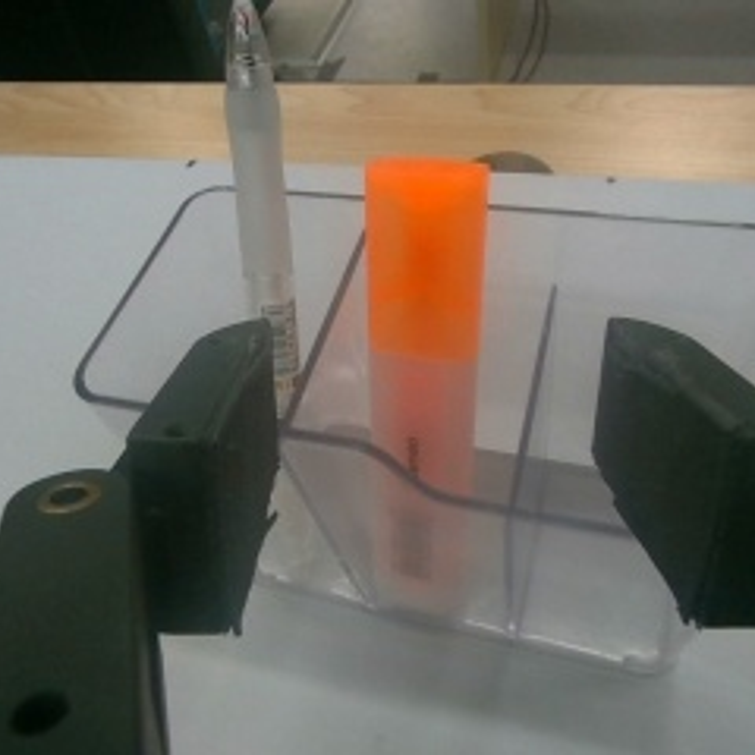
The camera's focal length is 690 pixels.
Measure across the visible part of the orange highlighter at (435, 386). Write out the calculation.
Physical size ≈ 2.2 cm
Edges: (372, 386), (473, 386)
Apparent size = 473 - 372 = 101 px
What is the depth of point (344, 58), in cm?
166.3
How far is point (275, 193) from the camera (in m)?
0.146
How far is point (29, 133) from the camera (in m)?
0.421
